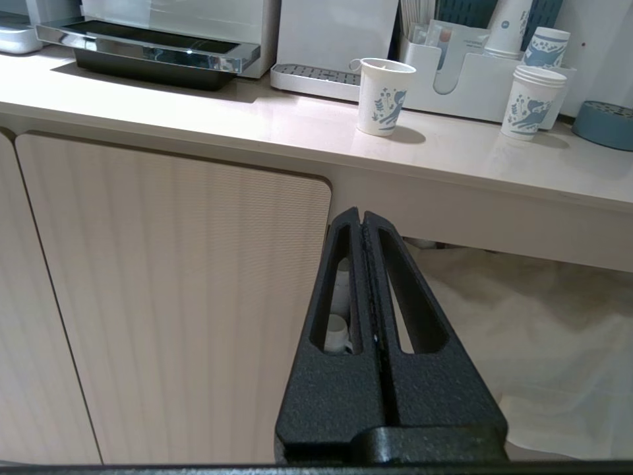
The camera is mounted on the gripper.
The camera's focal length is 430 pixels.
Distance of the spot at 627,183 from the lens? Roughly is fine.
about 0.58 meters
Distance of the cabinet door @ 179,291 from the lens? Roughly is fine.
about 0.65 meters
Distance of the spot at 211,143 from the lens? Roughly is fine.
about 0.53 meters
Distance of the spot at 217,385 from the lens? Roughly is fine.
about 0.77 meters
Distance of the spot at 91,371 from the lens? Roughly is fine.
about 0.77 meters
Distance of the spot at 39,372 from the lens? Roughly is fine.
about 0.79 meters
